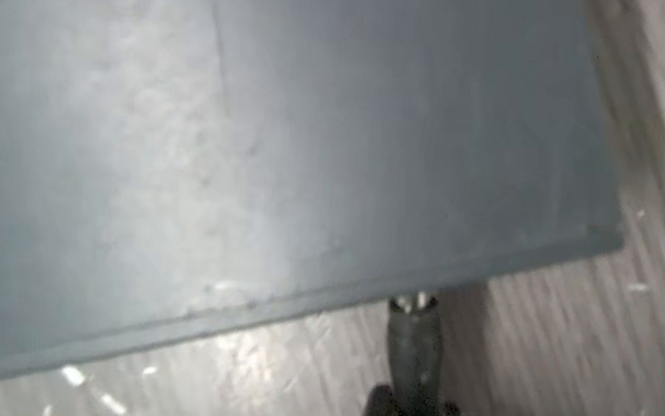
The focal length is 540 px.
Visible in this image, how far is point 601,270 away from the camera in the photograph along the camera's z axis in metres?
0.091

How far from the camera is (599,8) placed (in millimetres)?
82

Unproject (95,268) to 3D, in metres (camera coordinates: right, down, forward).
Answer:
(-0.034, 0.007, 0.091)

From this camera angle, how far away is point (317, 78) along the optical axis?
0.078m

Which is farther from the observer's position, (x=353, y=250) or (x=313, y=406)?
(x=313, y=406)

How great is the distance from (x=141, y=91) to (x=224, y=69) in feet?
0.041

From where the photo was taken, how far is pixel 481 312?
0.319 feet

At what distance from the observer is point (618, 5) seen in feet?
0.266

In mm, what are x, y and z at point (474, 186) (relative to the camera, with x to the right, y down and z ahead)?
(20, -3, 75)

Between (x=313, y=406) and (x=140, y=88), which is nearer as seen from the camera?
(x=140, y=88)

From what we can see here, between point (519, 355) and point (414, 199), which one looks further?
point (519, 355)

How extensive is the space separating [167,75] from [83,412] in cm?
6.7

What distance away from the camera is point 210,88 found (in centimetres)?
8.2

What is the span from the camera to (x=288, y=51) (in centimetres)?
7.8

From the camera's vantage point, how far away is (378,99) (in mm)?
76

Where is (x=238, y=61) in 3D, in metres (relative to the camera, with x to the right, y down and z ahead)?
(-0.013, -0.020, 0.080)

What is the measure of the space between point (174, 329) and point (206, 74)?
3.5 cm

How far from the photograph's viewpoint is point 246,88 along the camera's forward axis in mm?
80

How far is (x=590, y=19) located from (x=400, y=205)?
1.75 inches

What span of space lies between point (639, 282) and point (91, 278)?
0.088m

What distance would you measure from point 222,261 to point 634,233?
68 mm
